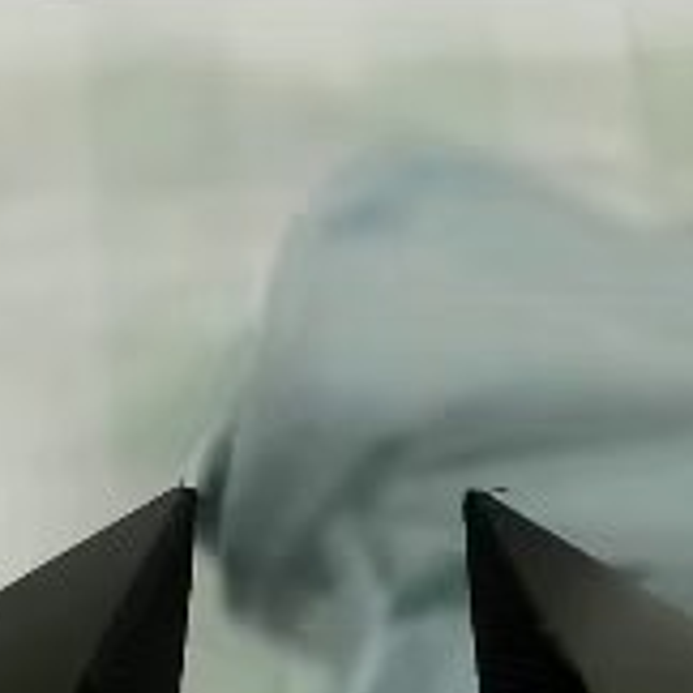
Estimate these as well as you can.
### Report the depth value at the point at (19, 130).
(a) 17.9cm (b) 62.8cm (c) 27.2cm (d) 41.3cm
c

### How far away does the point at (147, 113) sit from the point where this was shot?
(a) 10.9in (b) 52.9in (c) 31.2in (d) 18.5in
a

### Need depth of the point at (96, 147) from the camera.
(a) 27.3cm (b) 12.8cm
a

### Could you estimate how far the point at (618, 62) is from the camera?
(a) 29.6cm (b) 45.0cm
a

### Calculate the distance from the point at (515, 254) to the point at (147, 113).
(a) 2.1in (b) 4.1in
b

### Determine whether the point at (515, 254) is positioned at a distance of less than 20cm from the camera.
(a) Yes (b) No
b

